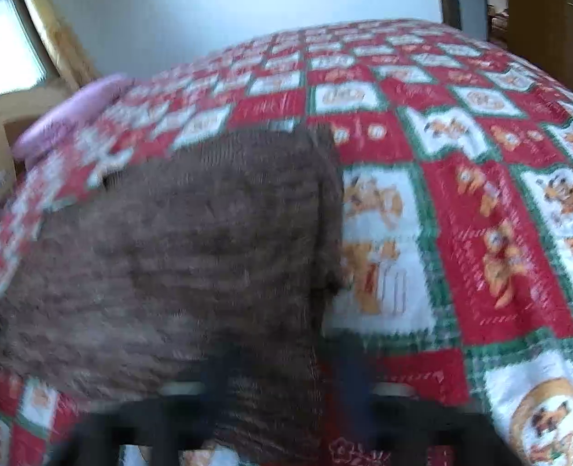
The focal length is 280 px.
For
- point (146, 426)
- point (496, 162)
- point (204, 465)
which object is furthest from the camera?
point (496, 162)

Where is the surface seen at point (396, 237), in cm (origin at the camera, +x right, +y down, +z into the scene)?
(6.4, 0.2, 15.8)

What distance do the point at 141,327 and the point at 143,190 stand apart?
0.448 ft

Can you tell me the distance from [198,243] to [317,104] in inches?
8.74

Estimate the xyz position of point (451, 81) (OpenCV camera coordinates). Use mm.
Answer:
(225, -215, 300)

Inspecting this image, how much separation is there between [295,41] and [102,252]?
713 millimetres

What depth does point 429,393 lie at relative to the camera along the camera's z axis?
0.10 m

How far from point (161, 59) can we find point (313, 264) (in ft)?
5.88

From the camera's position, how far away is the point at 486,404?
8.2 centimetres

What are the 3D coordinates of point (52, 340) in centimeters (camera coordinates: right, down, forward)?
(-19.5, 8.2, 15.9)

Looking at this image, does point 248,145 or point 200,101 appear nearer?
point 248,145

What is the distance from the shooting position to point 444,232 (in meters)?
0.15

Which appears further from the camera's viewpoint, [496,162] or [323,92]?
[323,92]

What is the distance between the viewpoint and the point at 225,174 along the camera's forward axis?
204 millimetres

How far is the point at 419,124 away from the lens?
0.23 meters

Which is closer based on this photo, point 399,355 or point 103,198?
point 399,355

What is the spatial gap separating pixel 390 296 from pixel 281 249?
0.209 feet

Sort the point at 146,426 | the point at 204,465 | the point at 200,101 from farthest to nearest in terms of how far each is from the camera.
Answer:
the point at 200,101, the point at 204,465, the point at 146,426

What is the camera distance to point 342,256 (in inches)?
6.20

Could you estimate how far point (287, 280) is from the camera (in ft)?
0.46

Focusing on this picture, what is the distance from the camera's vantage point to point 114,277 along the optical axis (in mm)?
179

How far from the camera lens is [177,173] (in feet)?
0.75

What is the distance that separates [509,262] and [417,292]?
0.193ft
